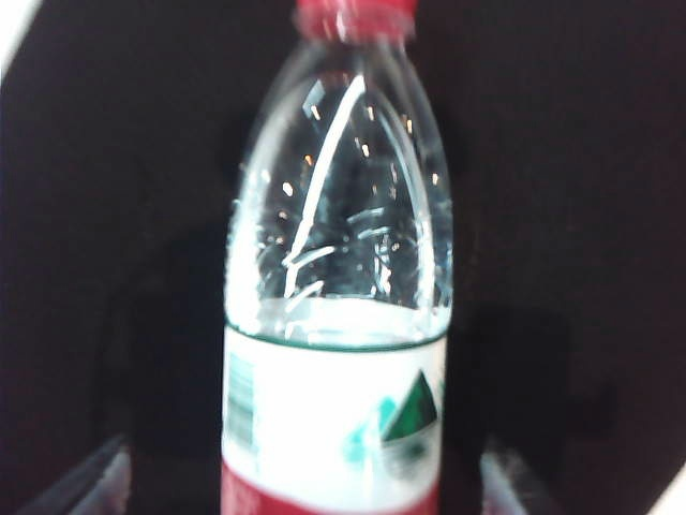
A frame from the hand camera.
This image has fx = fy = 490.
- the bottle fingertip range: 39 millimeters
